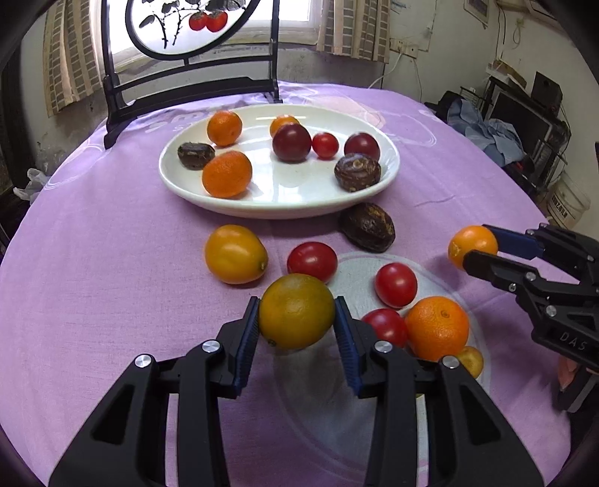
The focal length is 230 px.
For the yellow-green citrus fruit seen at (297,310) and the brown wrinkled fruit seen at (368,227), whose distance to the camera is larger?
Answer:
brown wrinkled fruit
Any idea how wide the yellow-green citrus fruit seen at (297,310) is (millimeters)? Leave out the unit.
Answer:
37
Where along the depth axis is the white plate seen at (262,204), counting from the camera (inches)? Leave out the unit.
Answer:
5.6
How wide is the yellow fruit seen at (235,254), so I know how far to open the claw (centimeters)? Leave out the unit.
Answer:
4.1
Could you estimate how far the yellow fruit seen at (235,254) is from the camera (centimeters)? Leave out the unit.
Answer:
13.1
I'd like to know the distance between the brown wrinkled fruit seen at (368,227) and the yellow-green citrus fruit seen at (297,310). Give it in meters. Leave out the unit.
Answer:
0.090
